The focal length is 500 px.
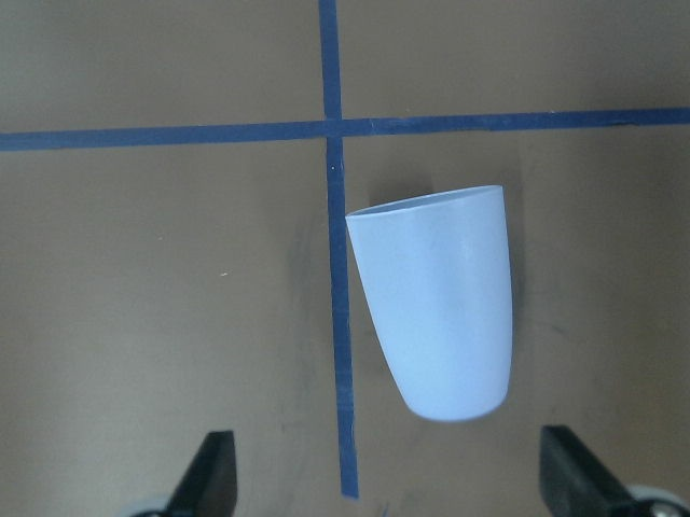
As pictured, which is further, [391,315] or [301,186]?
[301,186]

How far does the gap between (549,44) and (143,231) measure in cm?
26.0

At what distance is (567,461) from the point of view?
4.99 inches

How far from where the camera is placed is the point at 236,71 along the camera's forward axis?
0.285 meters

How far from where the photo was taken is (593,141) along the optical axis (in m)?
0.298

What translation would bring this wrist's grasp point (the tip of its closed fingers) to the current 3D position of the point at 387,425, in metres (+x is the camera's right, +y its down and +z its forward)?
(0.012, 0.040, 0.135)

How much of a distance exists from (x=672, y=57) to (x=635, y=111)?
0.040 metres

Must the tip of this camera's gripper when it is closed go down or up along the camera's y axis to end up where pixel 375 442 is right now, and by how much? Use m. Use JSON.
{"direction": "down", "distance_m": 0.050}

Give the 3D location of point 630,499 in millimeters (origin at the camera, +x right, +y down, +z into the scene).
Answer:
(63, 53, 111)

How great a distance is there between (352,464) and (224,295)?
0.124 meters

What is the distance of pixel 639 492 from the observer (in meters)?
0.305

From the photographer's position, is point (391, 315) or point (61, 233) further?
point (61, 233)

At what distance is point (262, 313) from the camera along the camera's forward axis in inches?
11.42

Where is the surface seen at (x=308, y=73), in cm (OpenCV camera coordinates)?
(-2.2, -10.7, 28.8)

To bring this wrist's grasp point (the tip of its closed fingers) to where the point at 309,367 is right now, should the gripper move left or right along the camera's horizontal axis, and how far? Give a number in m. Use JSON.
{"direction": "left", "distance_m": 0.033}

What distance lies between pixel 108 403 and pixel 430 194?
222 mm

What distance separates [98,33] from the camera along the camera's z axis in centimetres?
28.0

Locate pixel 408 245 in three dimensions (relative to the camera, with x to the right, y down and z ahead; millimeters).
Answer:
(27, -7, 220)

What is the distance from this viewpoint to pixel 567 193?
0.979 feet

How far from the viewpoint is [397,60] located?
29.1cm

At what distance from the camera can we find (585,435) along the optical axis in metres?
0.303

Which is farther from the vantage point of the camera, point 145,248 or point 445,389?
point 145,248

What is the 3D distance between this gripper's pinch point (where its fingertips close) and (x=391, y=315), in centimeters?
8.1

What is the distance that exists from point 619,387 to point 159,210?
29.3cm

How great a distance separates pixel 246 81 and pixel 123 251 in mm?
120
